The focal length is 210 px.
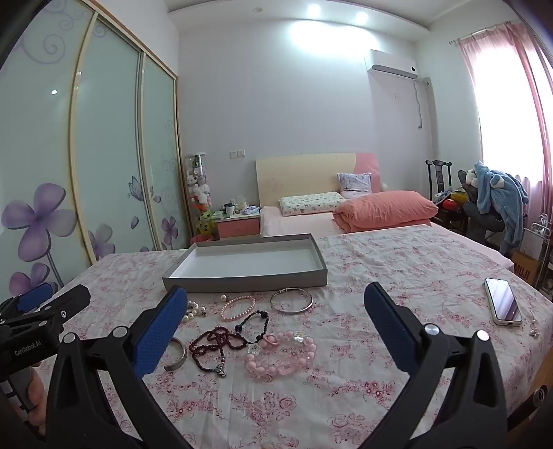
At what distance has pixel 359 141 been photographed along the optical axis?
7.819ft

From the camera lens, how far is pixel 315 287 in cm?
38.0

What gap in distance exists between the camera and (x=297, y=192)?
7.925 ft

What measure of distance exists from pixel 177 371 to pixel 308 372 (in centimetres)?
16.4

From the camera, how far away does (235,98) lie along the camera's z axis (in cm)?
217.1

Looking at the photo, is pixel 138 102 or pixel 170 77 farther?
pixel 170 77

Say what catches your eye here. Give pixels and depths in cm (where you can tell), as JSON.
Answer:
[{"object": "glossy glass-faced phone", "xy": [503, 304]}, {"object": "tray", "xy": [242, 280], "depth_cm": 37.5}]

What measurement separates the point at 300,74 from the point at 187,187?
1950 mm

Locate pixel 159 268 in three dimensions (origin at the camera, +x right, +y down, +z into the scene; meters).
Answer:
(-0.315, 0.119, 0.509)

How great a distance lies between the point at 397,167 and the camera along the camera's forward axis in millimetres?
2494

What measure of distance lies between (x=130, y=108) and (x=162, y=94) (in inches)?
26.52

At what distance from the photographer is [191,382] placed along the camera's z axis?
0.189 metres

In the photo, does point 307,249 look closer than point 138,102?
Yes

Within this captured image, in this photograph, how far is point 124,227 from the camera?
4.006ft

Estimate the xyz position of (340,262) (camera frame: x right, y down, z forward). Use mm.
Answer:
(145, 86, 459)

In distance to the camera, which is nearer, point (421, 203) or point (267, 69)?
point (421, 203)

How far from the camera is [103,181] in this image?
1.005 m

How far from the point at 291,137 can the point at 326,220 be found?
44.82 inches
